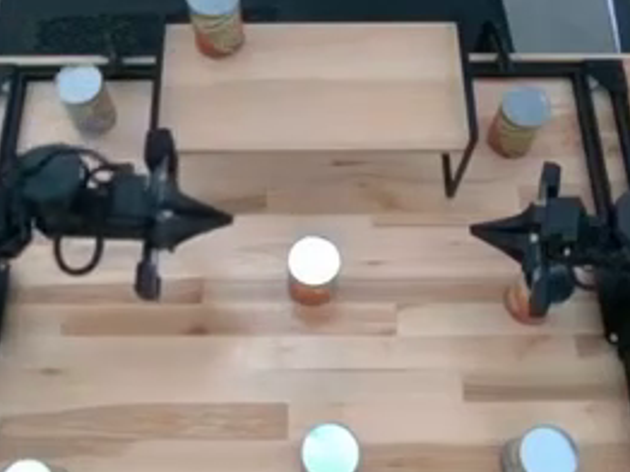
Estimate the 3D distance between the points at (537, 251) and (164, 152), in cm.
44.5
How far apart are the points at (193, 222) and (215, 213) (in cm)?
2.6
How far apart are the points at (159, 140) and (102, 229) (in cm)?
11.4
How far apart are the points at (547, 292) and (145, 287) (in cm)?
44.0
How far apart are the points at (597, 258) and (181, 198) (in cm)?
47.5
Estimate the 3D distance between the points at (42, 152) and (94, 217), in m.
0.094
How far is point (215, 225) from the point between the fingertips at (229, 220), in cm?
1.8
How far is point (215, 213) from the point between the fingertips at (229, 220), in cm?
1.8
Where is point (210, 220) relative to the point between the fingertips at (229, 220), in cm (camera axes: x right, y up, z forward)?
-2.0, 0.1, -0.9
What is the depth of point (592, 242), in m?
0.870
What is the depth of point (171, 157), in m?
0.893
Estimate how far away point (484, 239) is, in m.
0.923
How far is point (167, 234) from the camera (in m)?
0.813
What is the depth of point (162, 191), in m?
0.845
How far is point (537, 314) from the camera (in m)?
0.875
